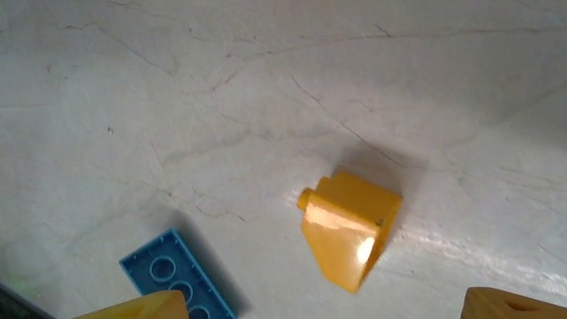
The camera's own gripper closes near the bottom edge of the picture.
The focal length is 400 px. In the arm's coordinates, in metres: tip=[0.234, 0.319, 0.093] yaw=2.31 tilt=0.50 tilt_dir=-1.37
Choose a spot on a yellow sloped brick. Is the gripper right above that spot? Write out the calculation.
Yellow sloped brick: pixel (350, 226)
Where the gripper would land: (385, 232)
Gap right in the image ~ -0.012 m
Gap up in the image ~ 0.002 m
Image right, in the arm's axes = (cos(yaw), sin(yaw)) = (cos(2.31), sin(2.31)) = (-0.674, 0.739)
Image up, in the arm's axes = (-sin(yaw), cos(yaw)) = (-0.739, -0.674)
Move = gap right * image right + gap up * image up = -0.012 * (-0.674, 0.739) + 0.002 * (-0.739, -0.674) = (0.007, -0.010) m
New position = tip + move = (0.234, 0.319) + (0.007, -0.010) = (0.241, 0.309) m
Distance to move = sqrt(0.007**2 + (-0.010)**2) = 0.012 m
Lined up (within 0.02 m)? 0.012 < 0.02, so yes
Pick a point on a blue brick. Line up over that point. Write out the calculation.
Blue brick: pixel (179, 282)
Where the gripper would land: (385, 232)
Gap right in the image ~ -0.114 m
Gap up in the image ~ -0.051 m
Image right, in the arm's axes = (cos(yaw), sin(yaw)) = (cos(2.31), sin(2.31)) = (-0.674, 0.739)
Image up, in the arm's axes = (-sin(yaw), cos(yaw)) = (-0.739, -0.674)
Move = gap right * image right + gap up * image up = -0.114 * (-0.674, 0.739) + (-0.051) * (-0.739, -0.674) = (0.115, -0.050) m
New position = tip + move = (0.234, 0.319) + (0.115, -0.050) = (0.349, 0.269) m
Distance to move = sqrt(0.115**2 + (-0.050)**2) = 0.125 m
Lined up before moving (within 0.02 m)? 0.125 >= 0.02, so no
